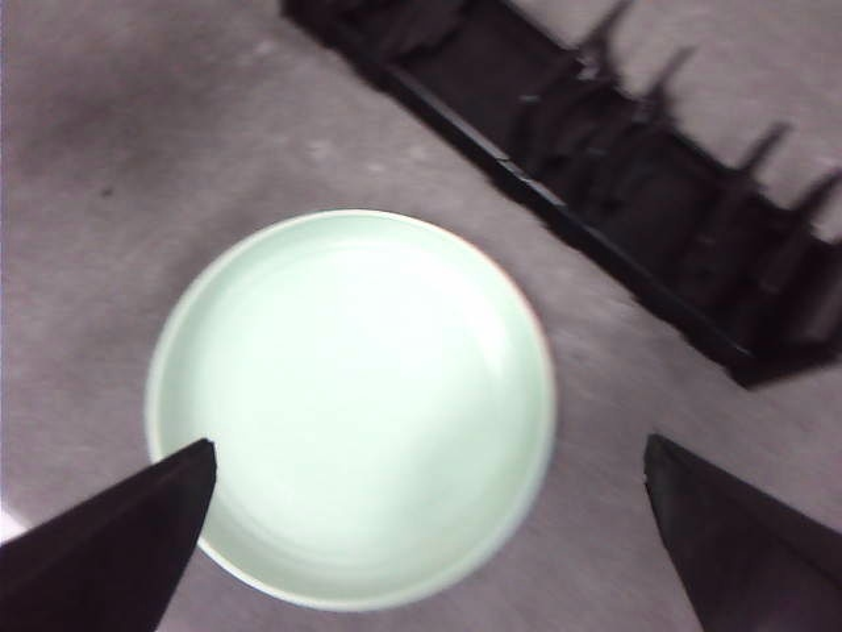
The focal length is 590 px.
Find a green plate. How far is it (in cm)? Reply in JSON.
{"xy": [349, 408], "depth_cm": 32.7}
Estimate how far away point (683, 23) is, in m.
0.462
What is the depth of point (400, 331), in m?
0.344
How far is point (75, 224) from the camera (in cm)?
34.3
